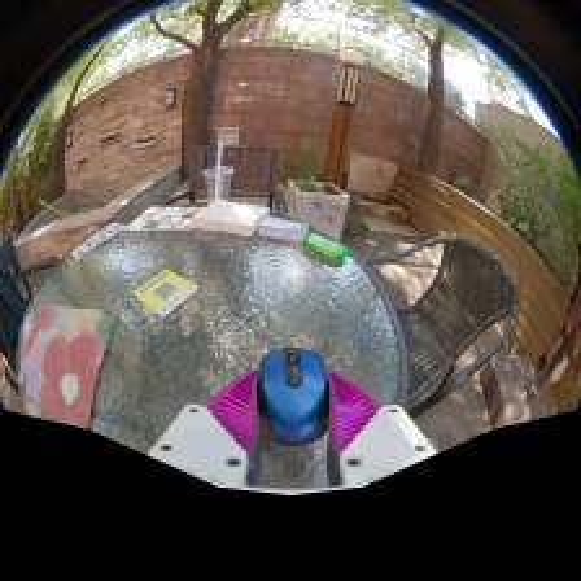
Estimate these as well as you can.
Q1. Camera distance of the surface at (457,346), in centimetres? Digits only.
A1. 68.6

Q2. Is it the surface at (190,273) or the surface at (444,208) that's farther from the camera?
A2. surface at (444,208)

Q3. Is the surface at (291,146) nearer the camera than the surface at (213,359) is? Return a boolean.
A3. false

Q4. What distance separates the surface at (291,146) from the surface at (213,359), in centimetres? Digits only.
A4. 335.9

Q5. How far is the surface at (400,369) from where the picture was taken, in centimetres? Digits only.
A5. 26.5

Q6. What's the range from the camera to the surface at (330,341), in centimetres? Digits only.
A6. 29.3

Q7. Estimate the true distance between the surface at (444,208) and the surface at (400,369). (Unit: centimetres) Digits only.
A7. 279.6

